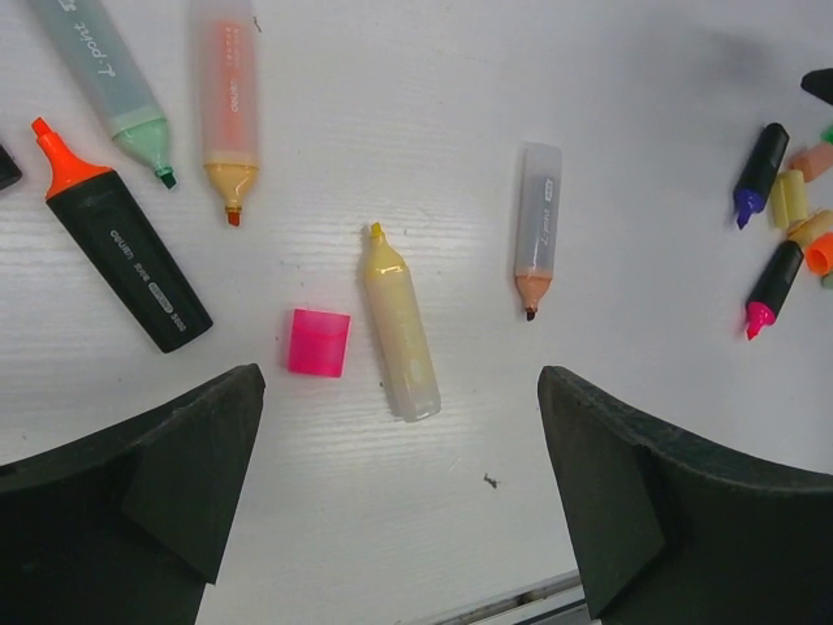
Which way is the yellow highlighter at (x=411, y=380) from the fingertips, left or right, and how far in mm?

2 millimetres right

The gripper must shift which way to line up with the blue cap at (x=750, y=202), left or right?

right

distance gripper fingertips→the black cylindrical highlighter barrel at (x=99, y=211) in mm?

139 millimetres

